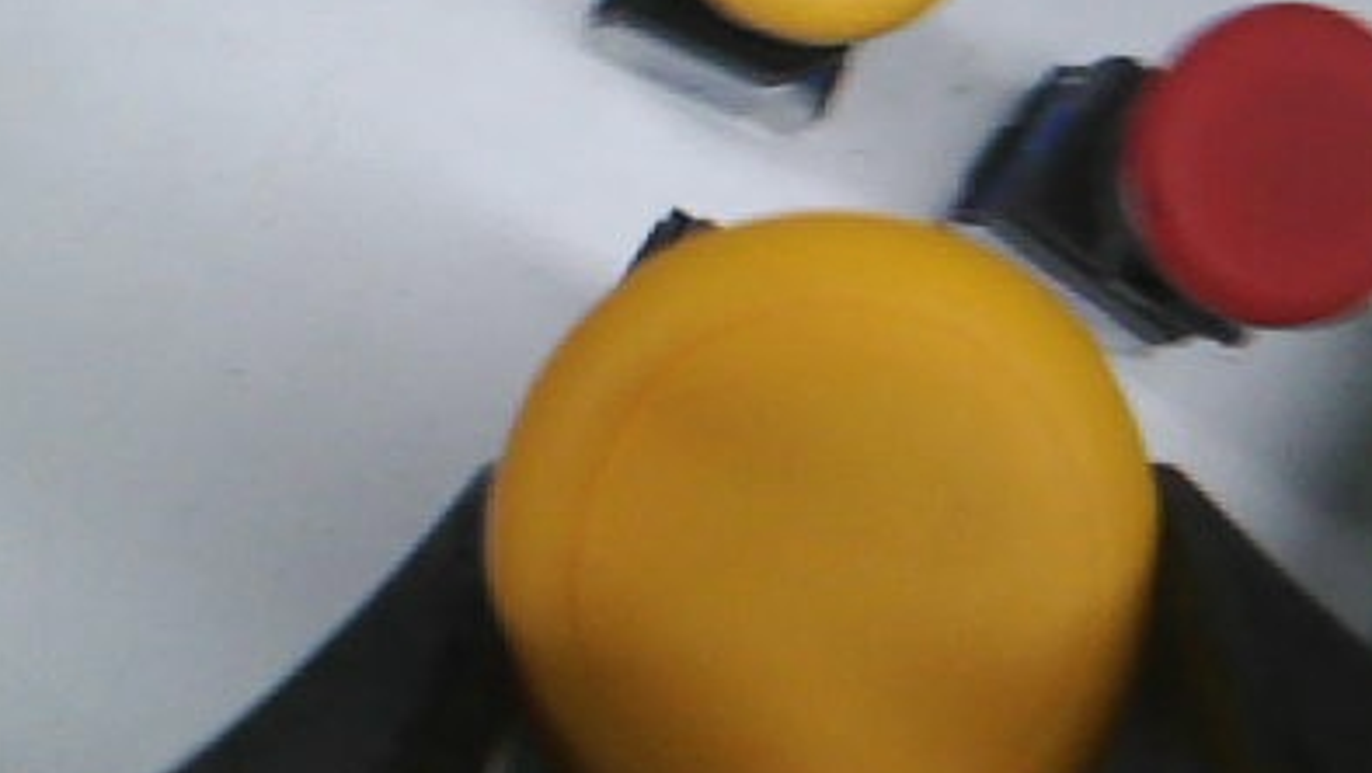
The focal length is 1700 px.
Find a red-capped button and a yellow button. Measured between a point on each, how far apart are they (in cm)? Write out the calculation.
Red-capped button: at (1276, 172), depth ≈ 19.4 cm
Yellow button: at (827, 496), depth ≈ 10.2 cm
Difference across the image ≈ 5.6 cm
Depth difference = 19.4 - 10.2 = 9.2 cm
Total distance = √(difference across the image² + depth difference²) = √(5.6² + 9.2²) = 10.8 cm
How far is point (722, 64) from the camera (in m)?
0.230
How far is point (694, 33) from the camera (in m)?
0.224
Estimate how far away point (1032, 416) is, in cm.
10.5
